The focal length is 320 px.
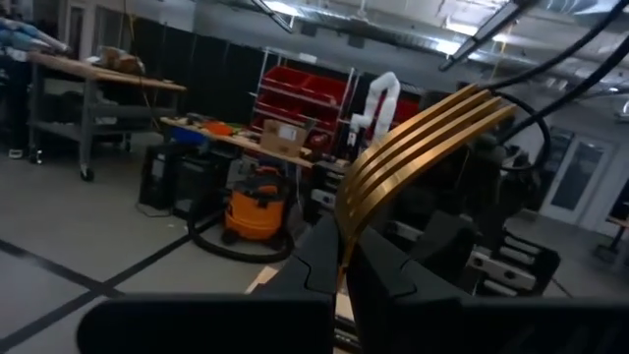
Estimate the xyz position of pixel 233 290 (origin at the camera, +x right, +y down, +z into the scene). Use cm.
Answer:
(-52.2, 69.4, 198.9)

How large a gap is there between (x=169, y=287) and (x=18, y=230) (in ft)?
3.596

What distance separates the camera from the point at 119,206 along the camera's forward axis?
2663 millimetres

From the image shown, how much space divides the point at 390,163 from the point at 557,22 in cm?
484.3

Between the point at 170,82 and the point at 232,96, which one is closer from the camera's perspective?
the point at 170,82

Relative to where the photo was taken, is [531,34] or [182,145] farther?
[531,34]

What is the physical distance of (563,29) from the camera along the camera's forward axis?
3658 millimetres

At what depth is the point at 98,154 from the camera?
372.7cm

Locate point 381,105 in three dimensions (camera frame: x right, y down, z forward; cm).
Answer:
(47.7, -54.3, 232.9)

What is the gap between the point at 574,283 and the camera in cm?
350.6

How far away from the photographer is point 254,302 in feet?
0.115

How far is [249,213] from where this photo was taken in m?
2.556

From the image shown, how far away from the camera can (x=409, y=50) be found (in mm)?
4753

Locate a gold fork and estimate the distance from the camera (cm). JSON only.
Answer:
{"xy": [413, 147], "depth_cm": 8.5}

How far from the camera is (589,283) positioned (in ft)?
11.903

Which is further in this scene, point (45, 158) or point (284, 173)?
point (45, 158)

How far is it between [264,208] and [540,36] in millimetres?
3779

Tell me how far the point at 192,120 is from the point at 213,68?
4.460 ft
